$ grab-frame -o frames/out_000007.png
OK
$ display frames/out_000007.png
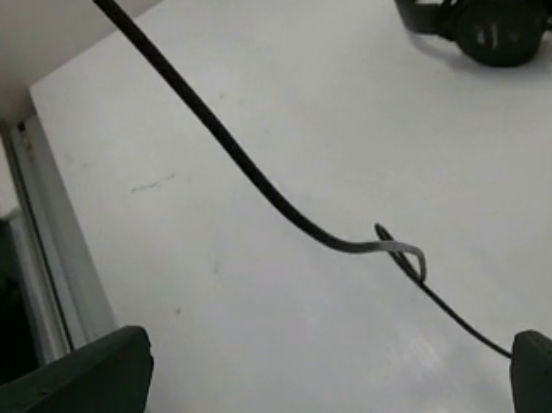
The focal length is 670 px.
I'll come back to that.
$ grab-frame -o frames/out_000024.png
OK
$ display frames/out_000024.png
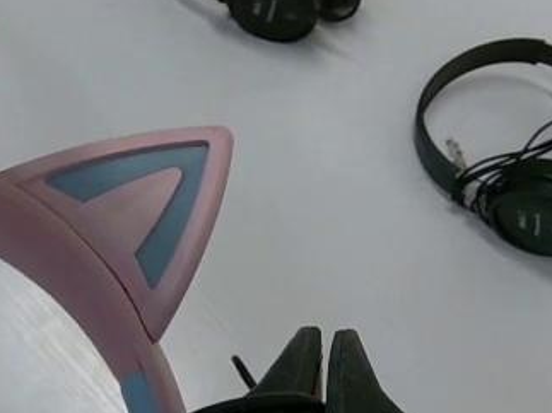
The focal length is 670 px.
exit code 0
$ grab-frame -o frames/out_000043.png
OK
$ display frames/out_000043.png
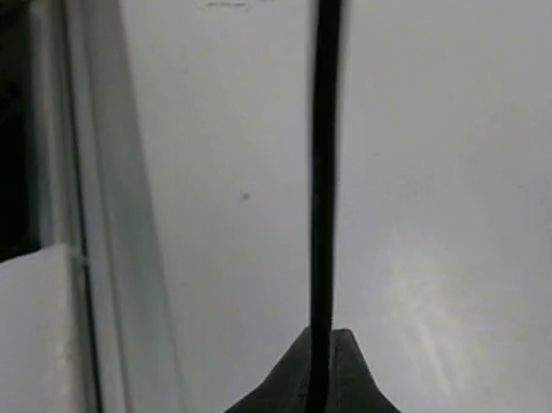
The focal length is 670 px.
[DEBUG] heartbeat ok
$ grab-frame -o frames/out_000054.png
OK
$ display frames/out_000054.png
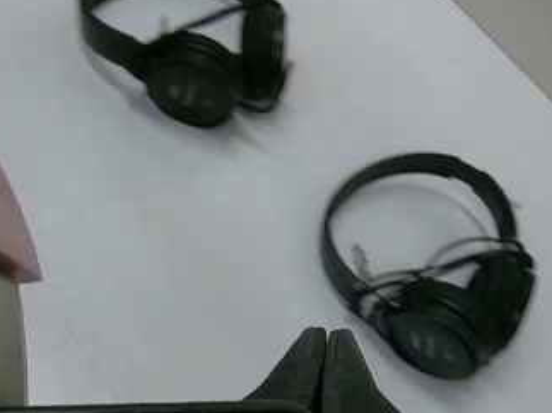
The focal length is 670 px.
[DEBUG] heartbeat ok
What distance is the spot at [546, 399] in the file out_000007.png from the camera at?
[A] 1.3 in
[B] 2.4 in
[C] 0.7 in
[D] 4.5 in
D
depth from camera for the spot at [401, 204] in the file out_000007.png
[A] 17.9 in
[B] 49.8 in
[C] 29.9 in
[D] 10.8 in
A
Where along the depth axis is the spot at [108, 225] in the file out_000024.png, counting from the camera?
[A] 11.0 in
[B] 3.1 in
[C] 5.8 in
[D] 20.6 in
C
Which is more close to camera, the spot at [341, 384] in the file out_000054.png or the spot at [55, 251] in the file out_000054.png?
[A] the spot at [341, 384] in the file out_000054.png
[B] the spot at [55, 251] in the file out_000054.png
A
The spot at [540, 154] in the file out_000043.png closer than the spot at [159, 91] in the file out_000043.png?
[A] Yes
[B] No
A
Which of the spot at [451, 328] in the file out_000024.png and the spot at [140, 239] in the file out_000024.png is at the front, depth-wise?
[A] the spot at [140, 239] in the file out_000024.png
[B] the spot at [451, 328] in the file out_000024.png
A
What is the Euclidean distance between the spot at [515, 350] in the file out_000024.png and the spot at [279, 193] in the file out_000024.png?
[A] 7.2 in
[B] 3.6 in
A
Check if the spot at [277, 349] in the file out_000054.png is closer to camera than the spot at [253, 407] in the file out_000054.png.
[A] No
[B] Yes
A
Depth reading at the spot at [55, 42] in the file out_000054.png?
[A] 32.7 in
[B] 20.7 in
B
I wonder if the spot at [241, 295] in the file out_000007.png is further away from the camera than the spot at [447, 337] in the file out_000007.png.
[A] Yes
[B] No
A
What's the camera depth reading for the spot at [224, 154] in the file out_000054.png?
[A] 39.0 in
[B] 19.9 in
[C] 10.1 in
B
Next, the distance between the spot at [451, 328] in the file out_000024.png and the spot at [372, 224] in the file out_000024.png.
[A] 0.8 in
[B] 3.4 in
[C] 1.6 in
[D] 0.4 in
B
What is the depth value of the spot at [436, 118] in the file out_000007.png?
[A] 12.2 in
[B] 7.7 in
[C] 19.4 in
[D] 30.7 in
C
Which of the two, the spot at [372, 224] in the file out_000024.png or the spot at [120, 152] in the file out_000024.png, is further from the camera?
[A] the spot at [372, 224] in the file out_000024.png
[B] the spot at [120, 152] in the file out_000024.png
A
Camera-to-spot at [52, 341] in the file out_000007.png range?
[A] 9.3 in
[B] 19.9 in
B
